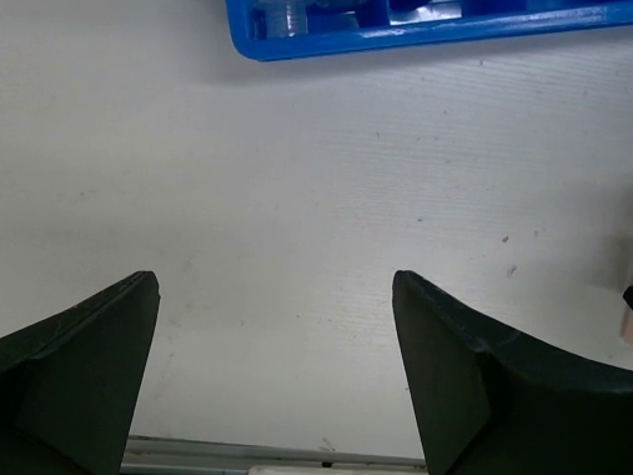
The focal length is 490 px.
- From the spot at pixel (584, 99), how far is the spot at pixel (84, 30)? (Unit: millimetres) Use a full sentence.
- The estimated distance from the spot at pixel (84, 30) to the spot at pixel (584, 99) is 366 millimeters.
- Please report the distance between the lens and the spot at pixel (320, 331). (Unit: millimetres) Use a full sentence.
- From the viewpoint of this photo, the spot at pixel (320, 331) is 403 millimeters away.
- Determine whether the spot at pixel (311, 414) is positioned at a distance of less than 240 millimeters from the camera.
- No
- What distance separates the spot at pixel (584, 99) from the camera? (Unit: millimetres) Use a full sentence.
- In this image, the depth of the spot at pixel (584, 99) is roughly 366 millimeters.
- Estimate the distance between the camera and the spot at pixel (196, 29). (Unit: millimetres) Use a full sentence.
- The z-distance from the camera to the spot at pixel (196, 29) is 336 millimeters.
